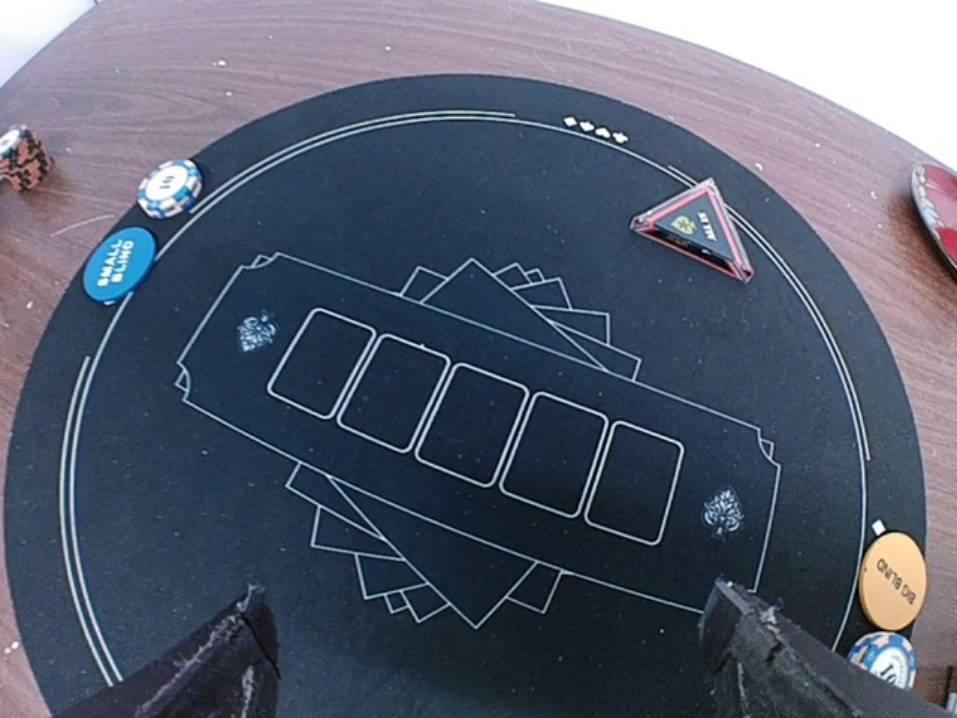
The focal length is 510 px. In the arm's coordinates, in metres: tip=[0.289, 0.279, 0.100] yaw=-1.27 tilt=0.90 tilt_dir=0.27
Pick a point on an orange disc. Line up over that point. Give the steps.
Orange disc: at (891, 584)
Where the gripper would land: (484, 615)
Gap right in the image ≈ 0.194 m
Gap up in the image ≈ -0.013 m (measured in the arm's xy plane; from this camera angle, the point appears above the landing spot)
Image right, in the arm's axes = (cos(yaw), sin(yaw)) = (cos(-1.27), sin(-1.27)) = (0.296, -0.955)
Image up, in the arm's axes = (-sin(yaw), cos(yaw)) = (0.955, 0.296)
Move = gap right × image right + gap up × image up = 0.194 × (0.296, -0.955) + (-0.013) × (0.955, 0.296) = (0.045, -0.189) m
Target = tip + move = (0.289, 0.279) + (0.045, -0.189) = (0.334, 0.090) m
Length of the move = √(0.045² + (-0.189)²) = 0.194 m
Lined up before moving (within 0.02 m)? 0.194 ≥ 0.02, so no
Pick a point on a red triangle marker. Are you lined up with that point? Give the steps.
Red triangle marker: at (690, 223)
Where the gripper would land: (484, 615)
Gap right in the image ≈ 0.112 m
Gap up in the image ≈ 0.184 m
Image right, in the arm's axes = (cos(yaw), sin(yaw)) = (cos(-1.27), sin(-1.27)) = (0.296, -0.955)
Image up, in the arm's axes = (-sin(yaw), cos(yaw)) = (0.955, 0.296)
Move = gap right × image right + gap up × image up = 0.112 × (0.296, -0.955) + 0.184 × (0.955, 0.296) = (0.209, -0.052) m
Target = tip + move = (0.289, 0.279) + (0.209, -0.052) = (0.498, 0.227) m
Length of the move = √(0.209² + (-0.052)²) = 0.215 m
Lined up (within 0.02 m)? 0.215 ≥ 0.02, so no
